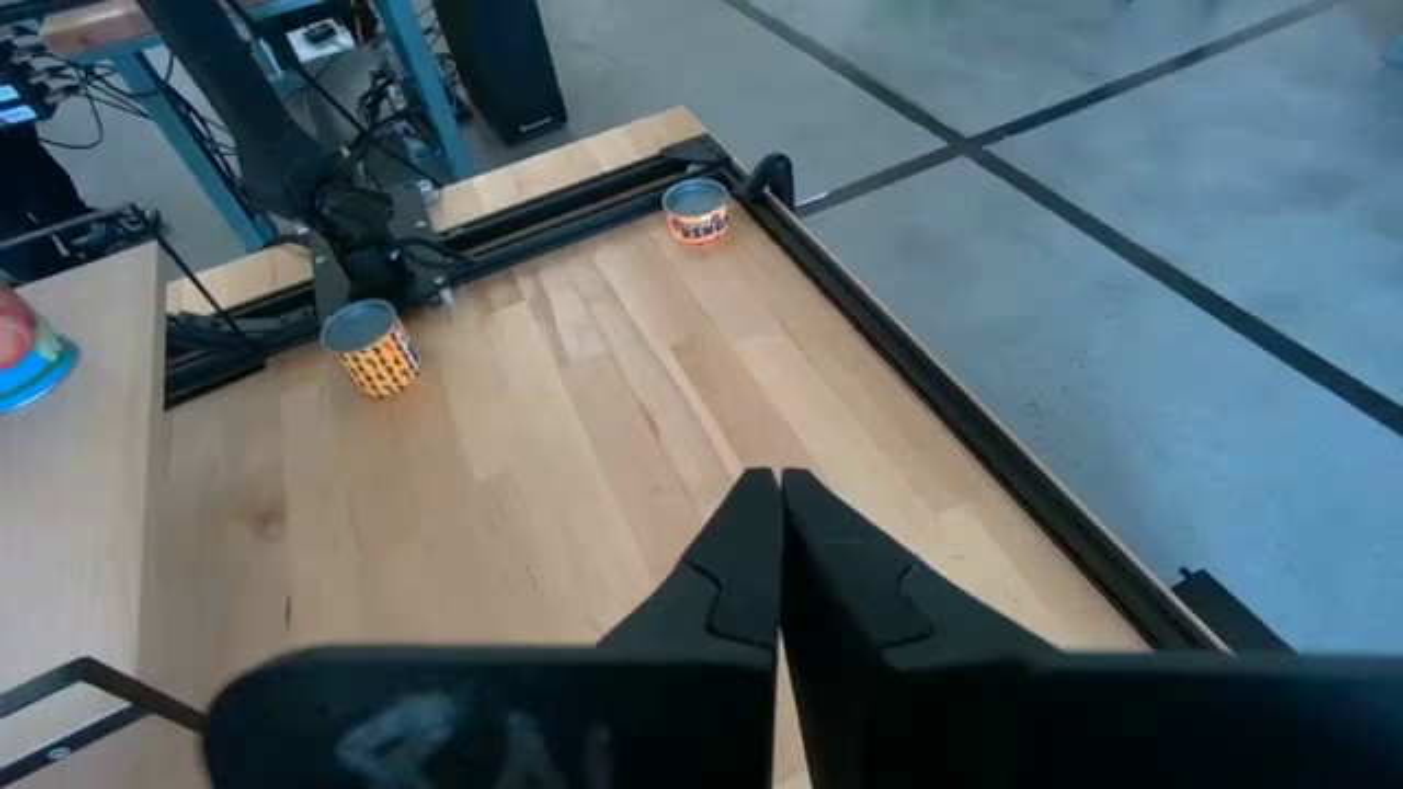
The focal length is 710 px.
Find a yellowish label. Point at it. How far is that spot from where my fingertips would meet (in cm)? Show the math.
Where the fingertips would meet: at (773, 507), depth: about 10.9 cm
Yellowish label: at (375, 353), depth: about 59.6 cm
Ahead = object depth - fingertip depth = 59.6 - 10.9 = 48.7 cm
Right of the fingertips: about -28.6 cm
Down from the fingertips: about -4.6 cm
Total distance = sqrt(ahead^2 + right^2 + down^2) = sqrt(48.7^2 + (-28.6)^2 + (-4.6)^2) = 56.7 cm
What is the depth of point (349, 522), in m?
0.539
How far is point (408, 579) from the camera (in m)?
0.500
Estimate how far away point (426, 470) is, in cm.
56.4
